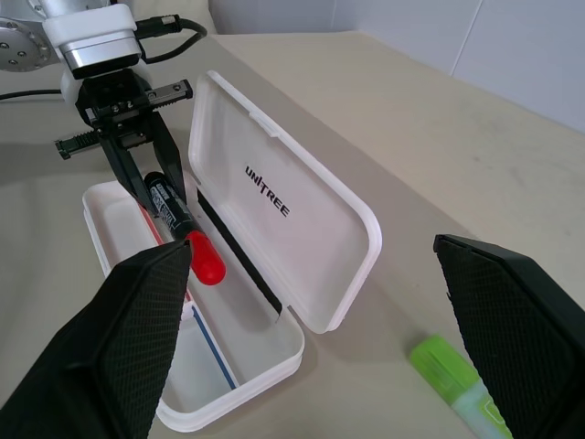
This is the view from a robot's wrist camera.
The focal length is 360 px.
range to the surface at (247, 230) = 266 millimeters.
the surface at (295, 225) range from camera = 223 millimeters.
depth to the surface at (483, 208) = 381 millimeters.
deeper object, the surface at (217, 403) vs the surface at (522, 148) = The surface at (522, 148).
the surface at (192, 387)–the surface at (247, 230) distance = 109 millimeters.
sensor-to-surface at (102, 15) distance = 213 millimeters.
